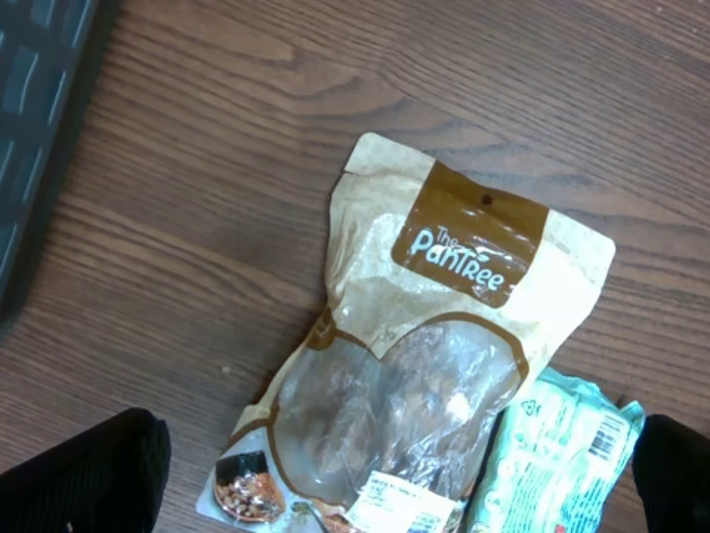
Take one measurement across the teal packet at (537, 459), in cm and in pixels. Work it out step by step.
Actual span ≈ 7.1 cm
Edge pixels: (494, 444), (611, 486)
Apparent span = sqrt((611 - 494)^2 + (486 - 444)^2) = 124 px
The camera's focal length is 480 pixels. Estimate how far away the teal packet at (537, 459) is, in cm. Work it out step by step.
Distance from the camera = focal length * actual span / apparent span = 480 * 7.1 / 124 = 27.5 cm
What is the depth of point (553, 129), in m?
0.281
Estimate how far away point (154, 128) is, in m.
0.264
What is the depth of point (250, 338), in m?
0.275
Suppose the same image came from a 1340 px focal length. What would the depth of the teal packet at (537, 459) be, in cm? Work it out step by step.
Distance from the camera = focal length * actual span / apparent span = 1340 * 7.1 / 124 = 76.7 cm
